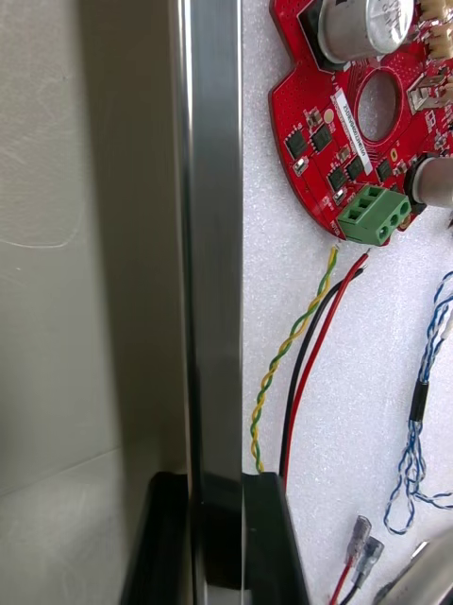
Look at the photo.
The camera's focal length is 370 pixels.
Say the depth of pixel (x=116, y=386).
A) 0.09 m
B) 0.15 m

A) 0.09 m

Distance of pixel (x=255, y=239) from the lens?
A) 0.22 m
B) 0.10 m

B) 0.10 m

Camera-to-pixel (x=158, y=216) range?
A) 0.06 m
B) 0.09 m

B) 0.09 m

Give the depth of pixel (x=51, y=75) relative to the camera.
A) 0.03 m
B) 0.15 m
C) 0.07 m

C) 0.07 m

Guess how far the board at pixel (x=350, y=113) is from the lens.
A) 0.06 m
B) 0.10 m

B) 0.10 m

